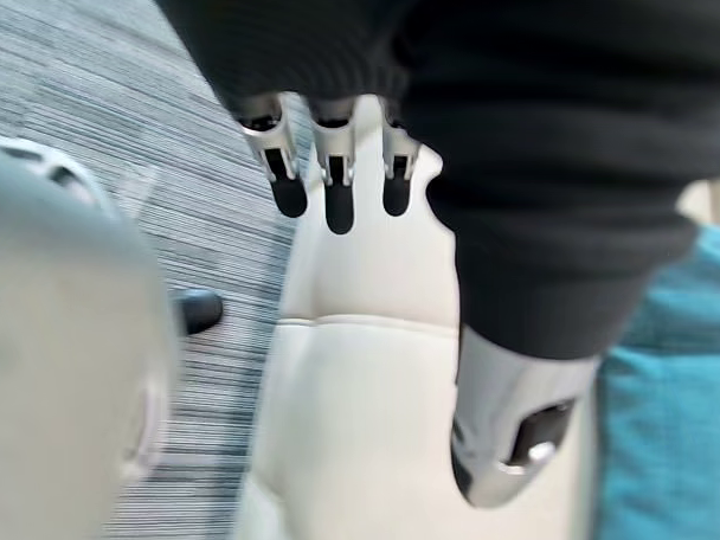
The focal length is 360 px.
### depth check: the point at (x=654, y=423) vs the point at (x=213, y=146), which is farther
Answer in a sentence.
Out of the point at (x=654, y=423) and the point at (x=213, y=146), the one further from the camera is the point at (x=213, y=146).

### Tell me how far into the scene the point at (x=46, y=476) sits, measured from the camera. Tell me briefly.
The depth of the point at (x=46, y=476) is 169 millimetres.

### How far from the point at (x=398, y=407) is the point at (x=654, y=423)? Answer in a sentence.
The estimated distance from the point at (x=398, y=407) to the point at (x=654, y=423) is 212 millimetres.

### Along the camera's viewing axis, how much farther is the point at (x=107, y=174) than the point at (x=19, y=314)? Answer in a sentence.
The depth offset of the point at (x=107, y=174) relative to the point at (x=19, y=314) is 403 millimetres.

